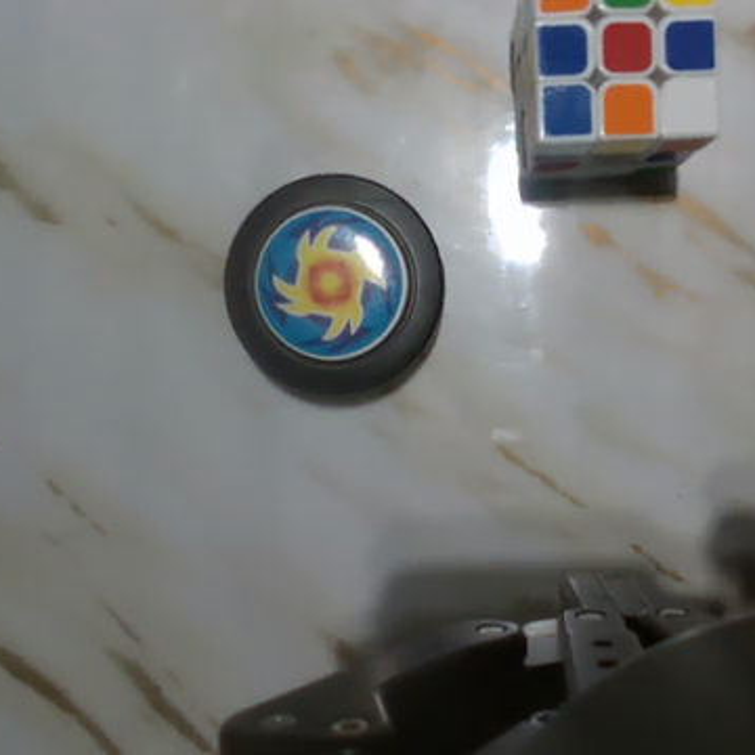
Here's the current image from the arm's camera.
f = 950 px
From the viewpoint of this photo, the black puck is 31.0 cm away.
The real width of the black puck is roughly 7.2 cm.
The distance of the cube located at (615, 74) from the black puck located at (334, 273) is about 10.6 cm.
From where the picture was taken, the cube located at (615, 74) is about 28.2 cm away.
